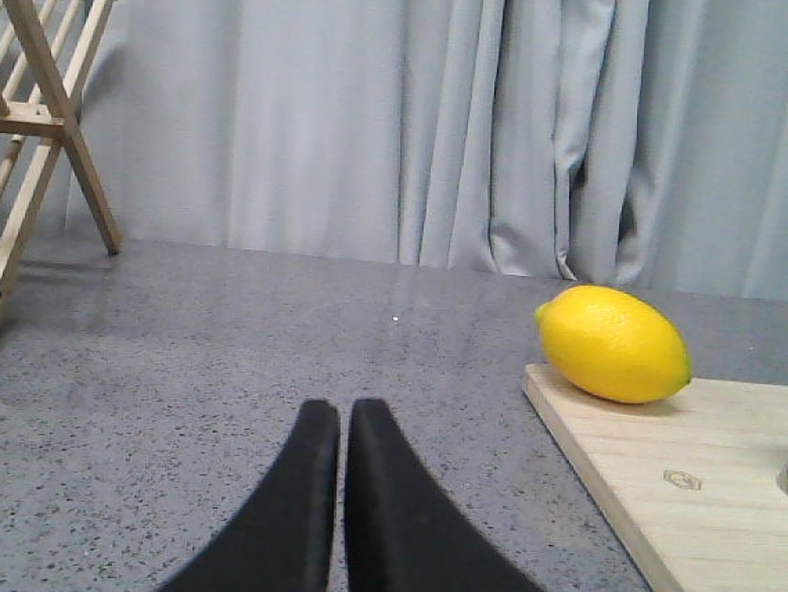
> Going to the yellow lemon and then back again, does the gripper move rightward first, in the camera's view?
yes
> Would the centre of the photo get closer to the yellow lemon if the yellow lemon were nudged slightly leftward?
yes
